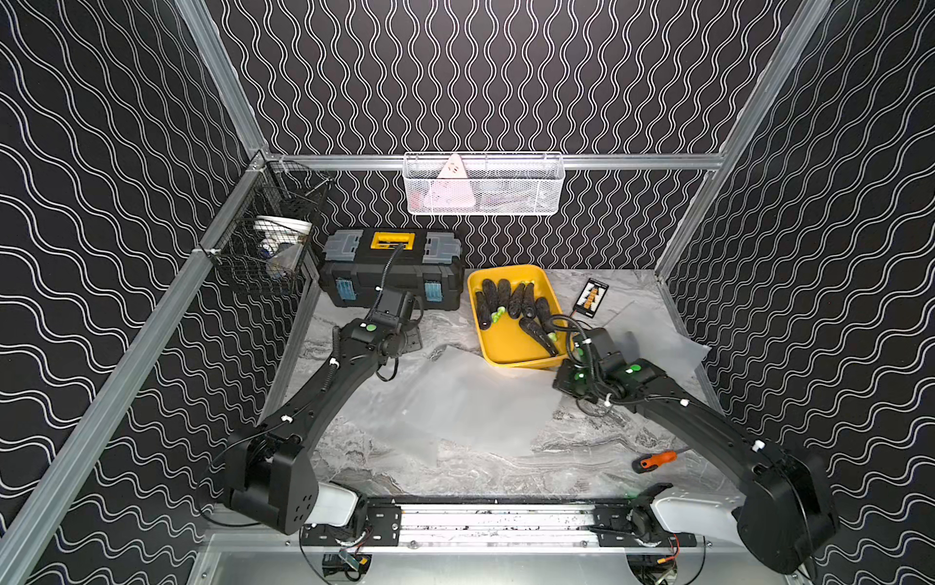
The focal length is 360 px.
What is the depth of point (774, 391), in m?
0.789
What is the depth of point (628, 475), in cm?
83.1
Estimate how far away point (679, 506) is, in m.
0.594
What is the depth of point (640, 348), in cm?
100.9
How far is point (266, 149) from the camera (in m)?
0.926
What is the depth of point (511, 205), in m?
0.917
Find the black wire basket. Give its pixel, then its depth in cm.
(262, 250), 86.1 cm
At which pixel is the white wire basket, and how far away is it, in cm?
(451, 183), 93.7 cm
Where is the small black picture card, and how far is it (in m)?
(590, 299), 1.132 m
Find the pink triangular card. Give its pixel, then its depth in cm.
(452, 188), 88.0 cm
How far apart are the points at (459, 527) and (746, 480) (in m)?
0.549
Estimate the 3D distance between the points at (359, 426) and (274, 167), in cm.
69.5
